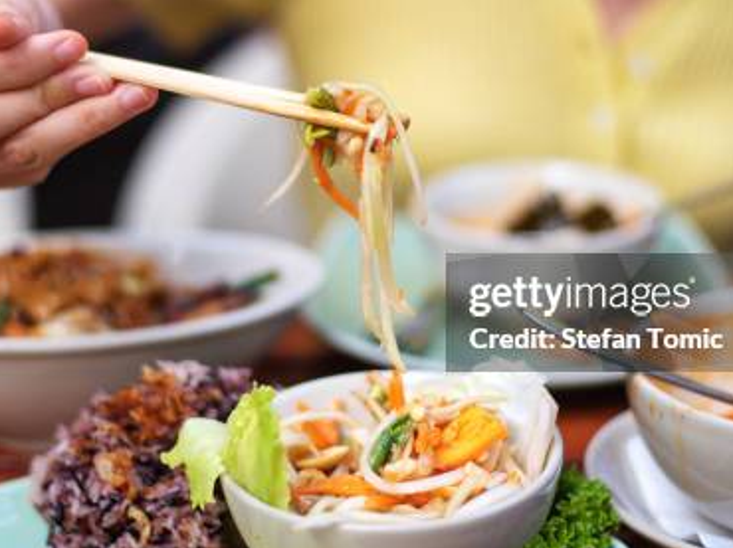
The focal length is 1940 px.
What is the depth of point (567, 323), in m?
0.731
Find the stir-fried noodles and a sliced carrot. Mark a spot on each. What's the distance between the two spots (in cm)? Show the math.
Stir-fried noodles: pixel (369, 194), depth: about 69.3 cm
Sliced carrot: pixel (327, 181), depth: about 69.1 cm
Difference across the image: about 1.6 cm
Depth difference = 69.3 - 69.1 = 0.2 cm
Total distance = sqrt(difference across the image^2 + depth difference^2) = sqrt(1.6^2 + 0.2^2) = 1.6 cm
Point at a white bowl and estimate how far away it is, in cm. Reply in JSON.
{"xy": [48, 365], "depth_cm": 77.4}
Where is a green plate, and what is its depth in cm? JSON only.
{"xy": [430, 285], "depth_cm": 99.0}
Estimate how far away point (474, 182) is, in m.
1.054
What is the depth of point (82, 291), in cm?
84.8
